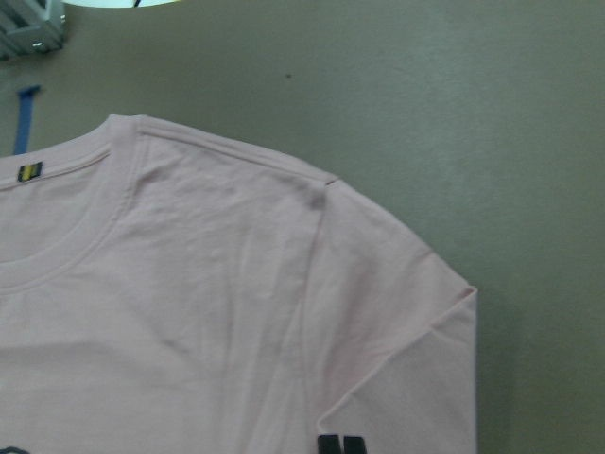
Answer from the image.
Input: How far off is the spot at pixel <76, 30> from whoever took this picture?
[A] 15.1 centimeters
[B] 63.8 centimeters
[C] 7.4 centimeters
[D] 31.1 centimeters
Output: [D] 31.1 centimeters
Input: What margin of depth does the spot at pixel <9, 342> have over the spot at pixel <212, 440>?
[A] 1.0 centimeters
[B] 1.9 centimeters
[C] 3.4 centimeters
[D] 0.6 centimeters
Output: [C] 3.4 centimeters
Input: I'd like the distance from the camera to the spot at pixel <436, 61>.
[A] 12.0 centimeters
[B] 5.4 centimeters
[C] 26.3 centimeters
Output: [C] 26.3 centimeters
